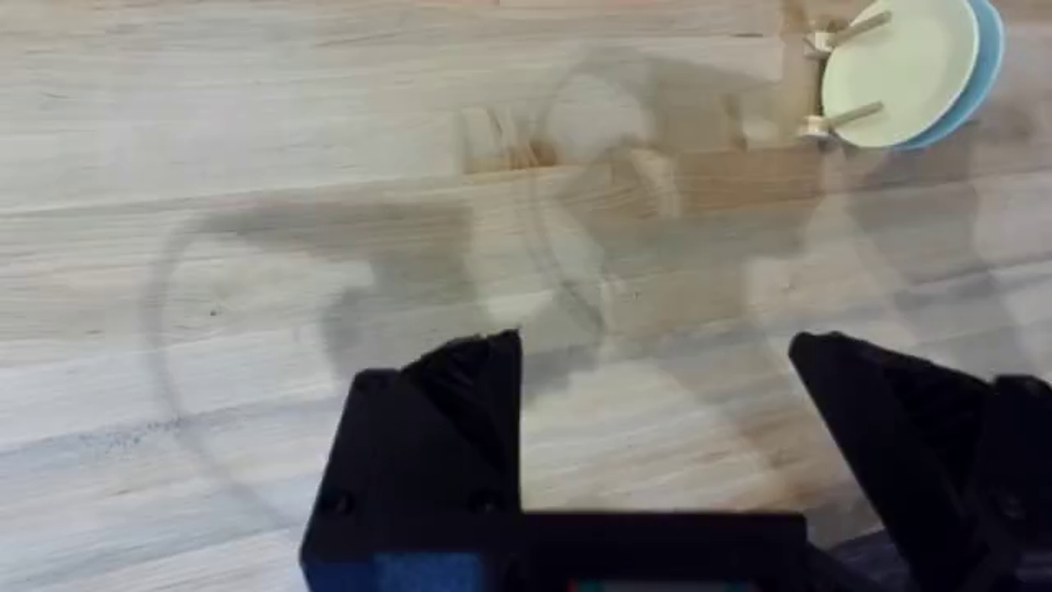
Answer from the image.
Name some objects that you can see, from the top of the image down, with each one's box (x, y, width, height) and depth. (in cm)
pale yellow plate: [822, 0, 156, 148]; 42.8 cm
blue plate: [894, 0, 110, 150]; 40.8 cm

